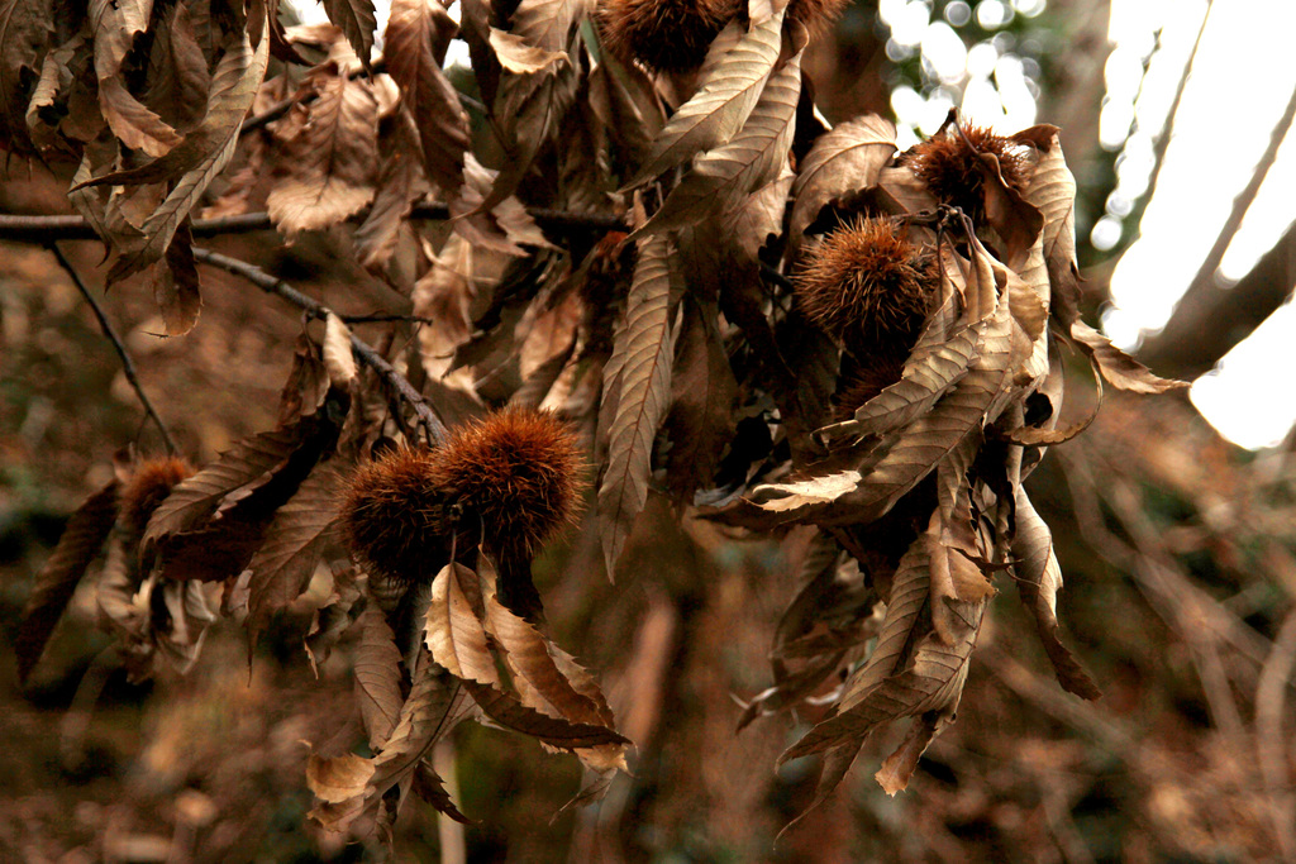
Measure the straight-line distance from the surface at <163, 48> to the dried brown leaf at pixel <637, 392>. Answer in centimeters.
26.6

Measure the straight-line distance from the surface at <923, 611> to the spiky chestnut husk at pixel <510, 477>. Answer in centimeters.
17.1

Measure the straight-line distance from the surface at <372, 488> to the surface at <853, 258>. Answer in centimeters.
22.1

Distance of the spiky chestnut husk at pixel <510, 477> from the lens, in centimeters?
50.0

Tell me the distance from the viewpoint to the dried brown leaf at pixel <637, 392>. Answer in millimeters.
484

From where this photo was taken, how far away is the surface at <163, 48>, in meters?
0.543

